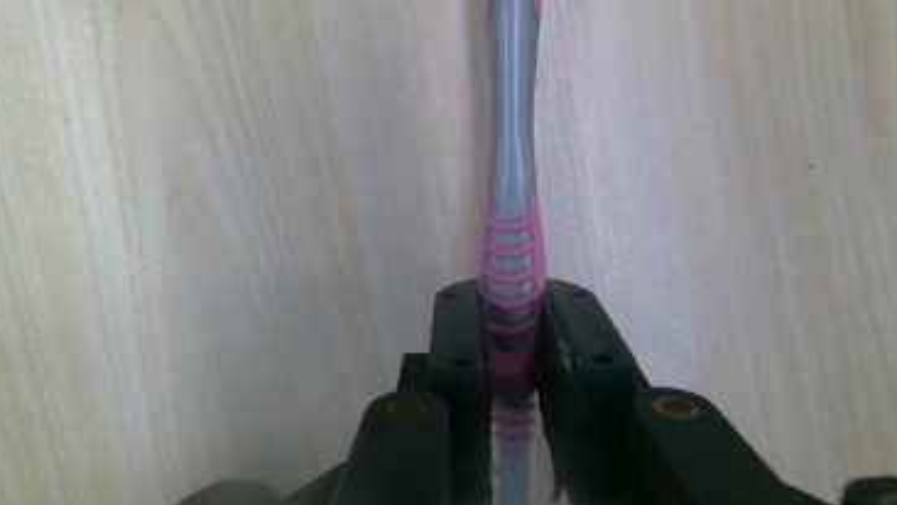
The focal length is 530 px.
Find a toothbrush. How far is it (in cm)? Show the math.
Pixel: (513, 248)
Edge pixels: (484, 294), (542, 294)
Size in the image = 542 - 484 = 58 px
True size ≈ 1.0 cm
Distance from the camera = focal length · true size / size in the image = 530 · 1.0 / 58 = 9.1 cm
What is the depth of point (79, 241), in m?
0.121
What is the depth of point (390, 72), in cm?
11.5
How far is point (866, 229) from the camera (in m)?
0.119
